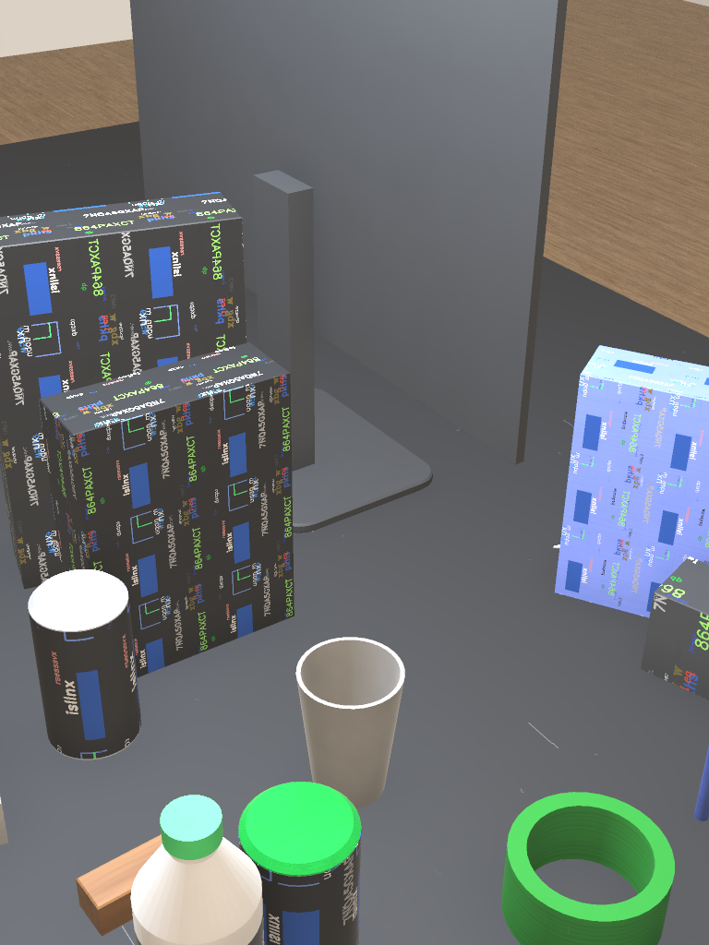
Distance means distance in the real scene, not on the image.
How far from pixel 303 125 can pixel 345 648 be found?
17.84 inches

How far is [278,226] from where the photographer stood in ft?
3.58

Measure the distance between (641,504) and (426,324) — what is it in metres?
0.22

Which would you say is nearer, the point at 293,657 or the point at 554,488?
the point at 293,657

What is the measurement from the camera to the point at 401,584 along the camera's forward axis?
1073mm

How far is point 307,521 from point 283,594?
5.07 inches

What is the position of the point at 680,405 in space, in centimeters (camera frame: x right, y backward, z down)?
(23.7, -93.6, -4.9)

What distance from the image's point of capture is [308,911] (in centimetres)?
68.0

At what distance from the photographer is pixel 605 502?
39.47 inches

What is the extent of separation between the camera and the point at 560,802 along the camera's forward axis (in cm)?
80.3

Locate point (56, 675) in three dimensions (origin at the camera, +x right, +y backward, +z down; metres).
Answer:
(-0.198, -0.854, 0.135)

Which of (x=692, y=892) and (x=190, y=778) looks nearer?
(x=692, y=892)

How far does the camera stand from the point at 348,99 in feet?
3.27

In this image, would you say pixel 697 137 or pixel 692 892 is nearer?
pixel 692 892

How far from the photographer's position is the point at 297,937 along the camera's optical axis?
0.69 metres

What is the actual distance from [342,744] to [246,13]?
62.3cm

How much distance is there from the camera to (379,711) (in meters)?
0.81
